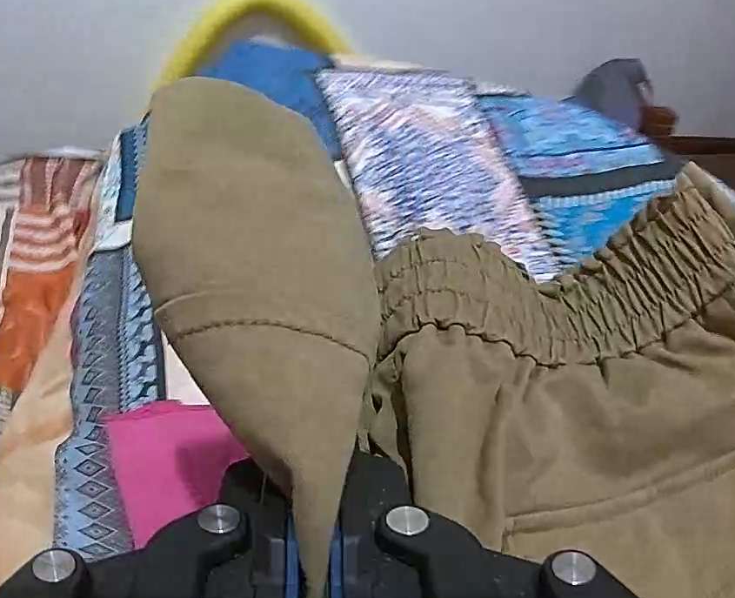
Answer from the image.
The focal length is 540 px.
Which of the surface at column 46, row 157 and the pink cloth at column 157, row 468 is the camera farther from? surface at column 46, row 157
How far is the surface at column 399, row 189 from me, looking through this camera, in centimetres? 42.4
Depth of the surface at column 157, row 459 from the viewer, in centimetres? 29.4
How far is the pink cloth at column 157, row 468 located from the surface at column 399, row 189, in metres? 0.277
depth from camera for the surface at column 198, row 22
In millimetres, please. 1055
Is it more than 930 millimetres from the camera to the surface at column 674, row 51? Yes.
